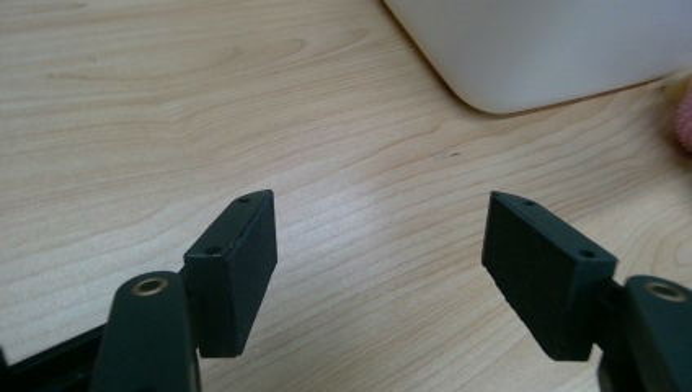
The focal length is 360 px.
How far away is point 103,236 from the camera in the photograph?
0.480 feet

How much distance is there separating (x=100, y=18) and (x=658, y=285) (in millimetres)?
277

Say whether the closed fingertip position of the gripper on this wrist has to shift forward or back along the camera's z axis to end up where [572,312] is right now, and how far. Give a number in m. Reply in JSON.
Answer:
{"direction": "back", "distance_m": 0.043}

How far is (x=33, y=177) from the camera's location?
6.03 inches

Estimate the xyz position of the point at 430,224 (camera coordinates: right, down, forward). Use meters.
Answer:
(0.043, 0.014, 0.180)

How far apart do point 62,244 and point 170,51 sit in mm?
122

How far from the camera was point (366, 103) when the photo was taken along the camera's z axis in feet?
0.703

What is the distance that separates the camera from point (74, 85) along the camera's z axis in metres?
0.180

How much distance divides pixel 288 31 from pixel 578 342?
9.05 inches

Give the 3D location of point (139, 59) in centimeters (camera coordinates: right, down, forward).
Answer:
(-11.6, -7.7, 19.8)

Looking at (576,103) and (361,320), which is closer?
(361,320)

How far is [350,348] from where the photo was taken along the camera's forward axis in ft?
0.471

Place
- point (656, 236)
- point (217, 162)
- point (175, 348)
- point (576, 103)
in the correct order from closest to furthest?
1. point (175, 348)
2. point (217, 162)
3. point (656, 236)
4. point (576, 103)

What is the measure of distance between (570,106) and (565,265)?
22.8cm

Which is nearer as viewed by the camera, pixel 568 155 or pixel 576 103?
pixel 568 155

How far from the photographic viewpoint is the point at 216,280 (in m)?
0.070

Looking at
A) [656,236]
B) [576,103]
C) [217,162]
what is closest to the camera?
[217,162]

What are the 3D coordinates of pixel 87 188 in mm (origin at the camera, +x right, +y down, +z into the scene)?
(-114, -3, 155)

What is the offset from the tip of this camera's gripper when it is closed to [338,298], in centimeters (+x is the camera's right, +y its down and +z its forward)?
(-1.3, 3.6, 3.9)

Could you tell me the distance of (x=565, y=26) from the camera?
166mm

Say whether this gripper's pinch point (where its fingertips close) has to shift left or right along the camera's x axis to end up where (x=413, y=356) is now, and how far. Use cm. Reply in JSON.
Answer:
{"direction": "right", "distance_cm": 1.8}

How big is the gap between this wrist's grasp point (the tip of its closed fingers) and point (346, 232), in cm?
5.7

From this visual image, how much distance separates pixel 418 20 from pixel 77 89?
198 millimetres

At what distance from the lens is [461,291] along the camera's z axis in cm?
16.5

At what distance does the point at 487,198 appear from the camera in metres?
0.196

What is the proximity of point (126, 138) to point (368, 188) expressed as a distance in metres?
0.121

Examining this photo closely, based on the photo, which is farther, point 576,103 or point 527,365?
point 576,103
